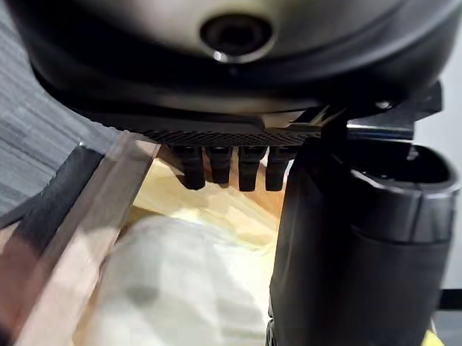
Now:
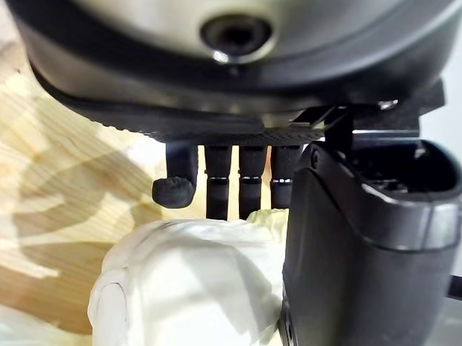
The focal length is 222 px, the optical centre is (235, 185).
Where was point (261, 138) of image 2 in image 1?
on the gripper
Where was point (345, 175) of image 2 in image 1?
on the gripper
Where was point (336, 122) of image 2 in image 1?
on the gripper
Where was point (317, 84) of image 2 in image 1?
on the gripper
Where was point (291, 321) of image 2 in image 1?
on the gripper
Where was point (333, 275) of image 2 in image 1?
on the gripper
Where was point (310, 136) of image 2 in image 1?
on the gripper
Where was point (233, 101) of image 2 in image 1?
on the gripper
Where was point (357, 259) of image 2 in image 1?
on the gripper
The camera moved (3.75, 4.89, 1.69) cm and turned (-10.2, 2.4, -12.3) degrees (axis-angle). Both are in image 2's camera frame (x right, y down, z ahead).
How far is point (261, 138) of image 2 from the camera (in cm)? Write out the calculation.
Match in image 1: it moves with the camera, so can't triangulate
Estimated depth ≈ 8.5 cm
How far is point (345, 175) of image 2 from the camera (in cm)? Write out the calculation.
Match in image 1: it moves with the camera, so can't triangulate
Estimated depth ≈ 4.4 cm
